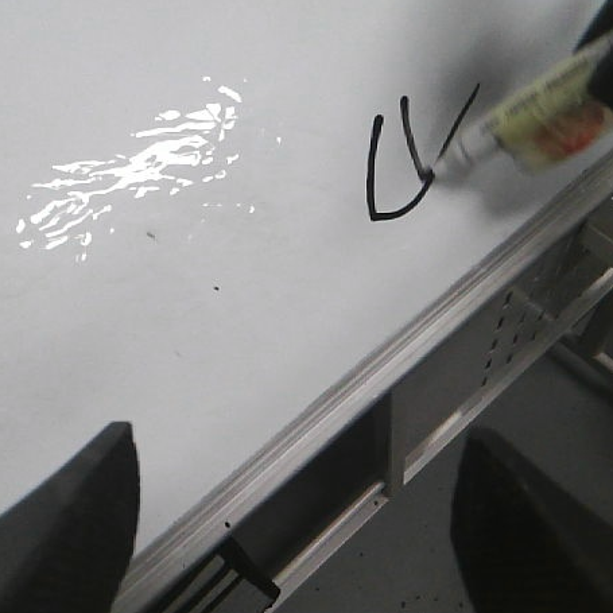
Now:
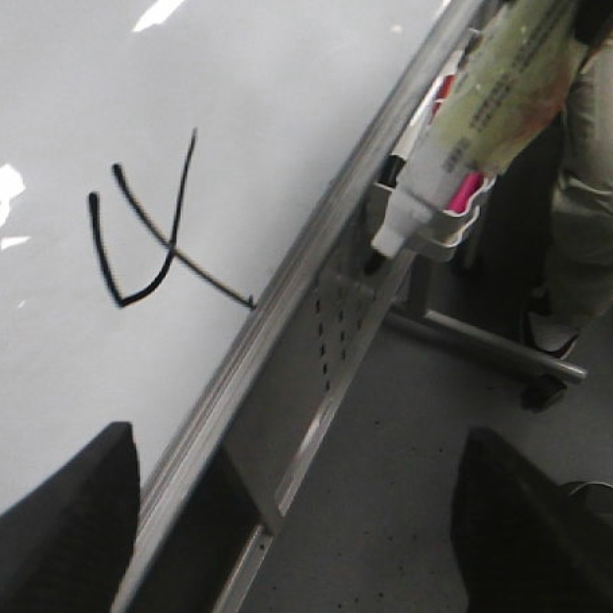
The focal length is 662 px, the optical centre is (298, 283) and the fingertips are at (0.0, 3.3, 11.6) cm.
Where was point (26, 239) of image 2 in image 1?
[319, 138]
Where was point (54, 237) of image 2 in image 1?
[340, 144]
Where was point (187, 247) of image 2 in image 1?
[441, 187]
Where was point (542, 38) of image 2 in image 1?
out of view
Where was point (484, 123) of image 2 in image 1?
out of view
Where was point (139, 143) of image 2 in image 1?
[429, 84]
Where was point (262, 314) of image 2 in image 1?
[484, 270]
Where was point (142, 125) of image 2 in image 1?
[436, 69]
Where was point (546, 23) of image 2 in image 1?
out of view
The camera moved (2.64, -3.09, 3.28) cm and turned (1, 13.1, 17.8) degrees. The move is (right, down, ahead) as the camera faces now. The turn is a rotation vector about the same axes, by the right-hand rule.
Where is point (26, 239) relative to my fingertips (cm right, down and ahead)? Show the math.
In image 1: (319, 138)
Lens distortion: small
With the camera's turn undone = (319, 138) rotated by (-1, -13.1, -17.8) degrees = (123, 171)
Shift in x = 123 - 26 = 97 px
Pixels from centre = 123 - 298 = -175 px
Depth = (focal length · move right - pixels from centre · move ahead) / shift = (662 · 2.64 - (-175) · 3.28) / 97 = (1747.68 - (-574)) / 97 = 2321.68 / 97 = 23.9 cm
Right of the camera = (x - centre x) · depth / focal length = (26 - 298) · 23.9 / 662 = -9.8 cm
Down from the camera = (y - centre y) · depth / focal length = (239 - 283) · 23.9 / 662 = -1.6 cm
Offset = (right, down, depth) - fingertips = (-9.8, -1.6, 23.9) - (0.0, 3.3, 11.6) = (-9.8, -4.9, 12.3) cm
Is that point where the fingertips would close? no
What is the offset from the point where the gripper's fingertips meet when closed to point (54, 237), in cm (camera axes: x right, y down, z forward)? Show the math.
In image 1: (340, 144)
Lens distortion: small
With the camera's turn undone = (340, 144) rotated by (-1, -13.1, -17.8) degrees = (146, 171)
Shift in x = 146 - 54 = 92 px
Pixels from centre = 146 - 298 = -152 px
Depth = (focal length · move right - pixels from centre · move ahead) / shift = (662 · 2.64 - (-152) · 3.28) / 92 = (1747.68 - (-498.56)) / 92 = 2246.24 / 92 = 24.4 cm
Right of the camera = (x - centre x) · depth / focal length = (54 - 298) · 24.4 / 662 = -9.0 cm
Down from the camera = (y - centre y) · depth / focal length = (237 - 283) · 24.4 / 662 = -1.7 cm
Offset = (right, down, depth) - fingertips = (-9.0, -1.7, 24.4) - (0.0, 3.3, 11.6) = (-9.0, -5.0, 12.8) cm
Is that point where the fingertips would close? no
